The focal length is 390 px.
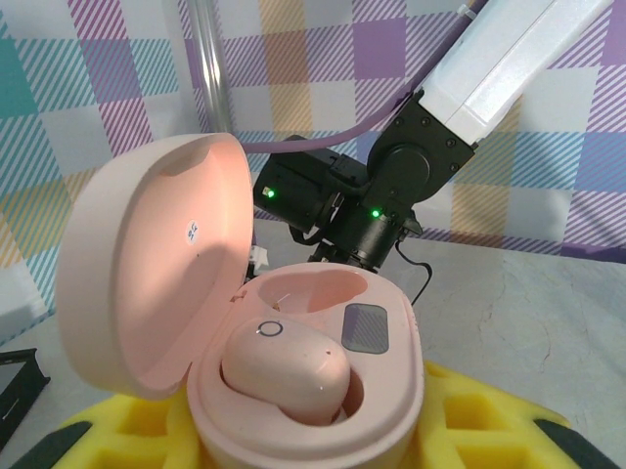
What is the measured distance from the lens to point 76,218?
4.6 cm

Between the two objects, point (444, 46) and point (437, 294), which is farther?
point (437, 294)

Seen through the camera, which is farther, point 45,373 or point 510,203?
point 510,203

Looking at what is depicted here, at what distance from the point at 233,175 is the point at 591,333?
0.465 m

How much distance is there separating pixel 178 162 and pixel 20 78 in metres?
0.567

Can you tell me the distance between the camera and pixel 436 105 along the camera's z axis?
9.76 inches

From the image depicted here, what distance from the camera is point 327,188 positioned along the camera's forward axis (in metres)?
0.306

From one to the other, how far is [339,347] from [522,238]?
0.688m

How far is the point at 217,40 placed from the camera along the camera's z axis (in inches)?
29.18

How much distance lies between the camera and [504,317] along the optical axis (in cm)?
44.3

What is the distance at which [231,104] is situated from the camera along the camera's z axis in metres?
0.796

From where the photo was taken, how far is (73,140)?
55.0 centimetres

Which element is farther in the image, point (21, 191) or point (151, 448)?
point (21, 191)

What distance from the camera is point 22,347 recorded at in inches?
18.24

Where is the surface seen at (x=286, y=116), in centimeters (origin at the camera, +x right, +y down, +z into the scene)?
(-4.2, -23.4, 75.5)

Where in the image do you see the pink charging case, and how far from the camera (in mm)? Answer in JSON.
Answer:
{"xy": [302, 390], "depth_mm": 55}

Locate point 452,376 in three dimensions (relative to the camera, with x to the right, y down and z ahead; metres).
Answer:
(0.027, 0.027, 0.072)

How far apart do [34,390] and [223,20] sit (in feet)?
2.211
